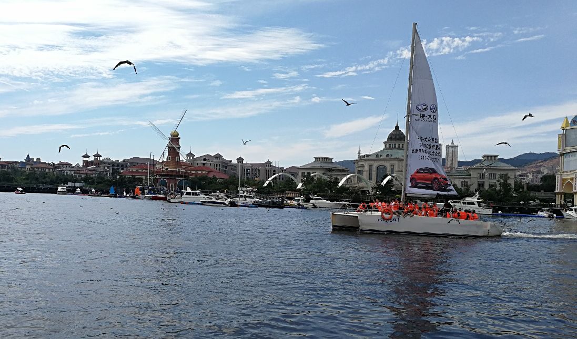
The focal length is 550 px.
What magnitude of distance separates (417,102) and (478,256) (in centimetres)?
1403

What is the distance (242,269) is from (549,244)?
26.5m

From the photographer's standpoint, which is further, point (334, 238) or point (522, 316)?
point (334, 238)

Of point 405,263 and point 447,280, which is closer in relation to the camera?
point 447,280

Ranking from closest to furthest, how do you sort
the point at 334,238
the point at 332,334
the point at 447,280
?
the point at 332,334
the point at 447,280
the point at 334,238

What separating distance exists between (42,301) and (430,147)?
31.0 m

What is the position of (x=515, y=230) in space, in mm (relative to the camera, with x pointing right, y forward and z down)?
(22885, 55844, 6145)

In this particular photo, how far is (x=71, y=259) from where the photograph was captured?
28.1 m

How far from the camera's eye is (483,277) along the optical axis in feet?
83.5

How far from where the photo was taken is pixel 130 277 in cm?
2355

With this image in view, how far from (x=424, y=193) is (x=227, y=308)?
26981 mm

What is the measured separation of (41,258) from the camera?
92.9ft

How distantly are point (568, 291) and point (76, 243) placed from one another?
28.0 m

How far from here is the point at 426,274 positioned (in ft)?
84.4

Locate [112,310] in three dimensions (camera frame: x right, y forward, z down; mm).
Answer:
(-5685, 17891, 4548)

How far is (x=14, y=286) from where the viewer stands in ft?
68.8

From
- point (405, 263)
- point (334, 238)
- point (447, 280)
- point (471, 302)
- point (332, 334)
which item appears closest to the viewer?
point (332, 334)

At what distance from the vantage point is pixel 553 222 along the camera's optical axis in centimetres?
7631

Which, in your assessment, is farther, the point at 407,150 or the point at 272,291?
the point at 407,150

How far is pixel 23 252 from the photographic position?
101 ft

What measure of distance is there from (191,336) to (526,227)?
55846mm

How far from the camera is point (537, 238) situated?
4606cm

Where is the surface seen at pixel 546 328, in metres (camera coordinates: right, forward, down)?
(7.83, 16.84, 4.84)
